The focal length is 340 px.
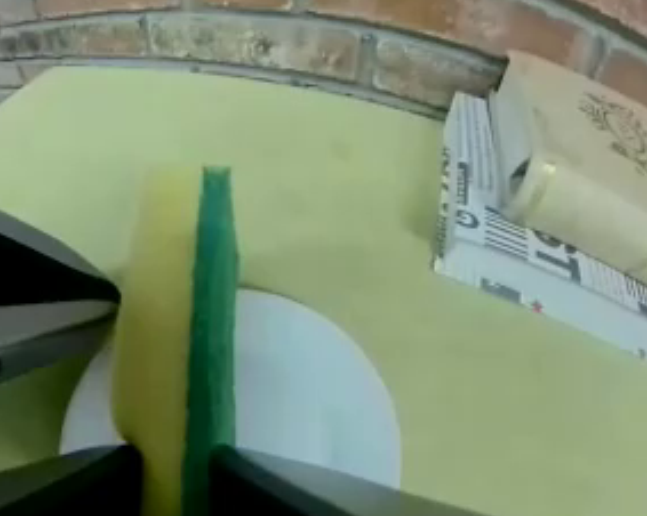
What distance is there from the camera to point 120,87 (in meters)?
0.325

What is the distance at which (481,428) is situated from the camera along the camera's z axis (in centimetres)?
17.0

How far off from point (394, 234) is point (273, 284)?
87 mm

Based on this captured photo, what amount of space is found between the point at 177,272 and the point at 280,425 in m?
0.091

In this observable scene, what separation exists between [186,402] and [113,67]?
45.4cm

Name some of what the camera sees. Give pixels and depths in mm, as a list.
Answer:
- white plate (316, 384): 163 mm

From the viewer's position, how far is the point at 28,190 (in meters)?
0.220

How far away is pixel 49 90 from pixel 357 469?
1.653 ft

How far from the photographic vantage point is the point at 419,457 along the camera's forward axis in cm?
15.7

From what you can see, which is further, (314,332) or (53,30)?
(53,30)

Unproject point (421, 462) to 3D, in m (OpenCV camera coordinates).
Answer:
(0.052, 0.093, 0.156)

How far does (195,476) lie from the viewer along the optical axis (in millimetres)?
83

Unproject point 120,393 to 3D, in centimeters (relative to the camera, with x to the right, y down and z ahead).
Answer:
(-5.8, 4.1, 8.6)

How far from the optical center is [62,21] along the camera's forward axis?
31.7 centimetres

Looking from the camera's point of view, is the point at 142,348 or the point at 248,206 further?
the point at 248,206

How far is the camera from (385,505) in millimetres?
69

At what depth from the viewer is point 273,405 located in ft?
0.511

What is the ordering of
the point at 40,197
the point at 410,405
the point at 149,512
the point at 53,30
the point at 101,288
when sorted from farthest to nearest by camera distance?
the point at 53,30 → the point at 40,197 → the point at 410,405 → the point at 101,288 → the point at 149,512
